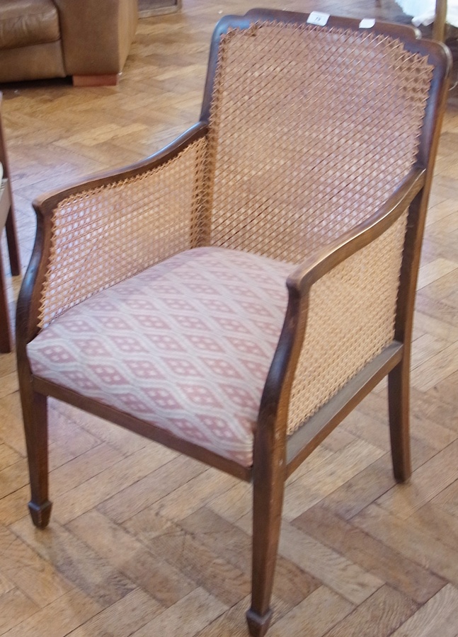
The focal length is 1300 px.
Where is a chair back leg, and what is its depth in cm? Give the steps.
Position in the image: (399, 417)
Edge pixels: (401, 481), (405, 351)
Apparent span = √((405 - 401)² + (481 - 351)²) = 130 px
True span ≈ 26.8 cm
Depth = focal length × true span / apparent span = 1300 × 26.8 / 130 = 268.0 cm
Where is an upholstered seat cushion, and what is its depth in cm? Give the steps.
Position in the image: (178, 345)
Edge pixels: (31, 364), (279, 330)
Apparent span = √((279 - 31)² + (364 - 330)²) = 250 px
True span ≈ 45.5 cm
Depth = focal length × true span / apparent span = 1300 × 45.5 / 250 = 236.6 cm
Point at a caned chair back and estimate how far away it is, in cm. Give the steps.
Position in the image: (308, 133)
Edge pixels: (228, 245), (376, 33)
Apparent span = √((376 - 228)² + (245 - 33)²) = 259 px
True span ≈ 51.8 cm
Depth = focal length × true span / apparent span = 1300 × 51.8 / 259 = 260.0 cm
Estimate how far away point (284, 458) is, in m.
2.237
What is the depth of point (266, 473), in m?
2.210
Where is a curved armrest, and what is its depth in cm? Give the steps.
Position in the image: (337, 313)
Edge pixels: (271, 434), (418, 168)
Apparent span = √((418 - 271)² + (434 - 168)²) = 304 px
True span ≈ 53.7 cm
Depth = focal length × true span / apparent span = 1300 × 53.7 / 304 = 229.6 cm
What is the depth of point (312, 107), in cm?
258.5
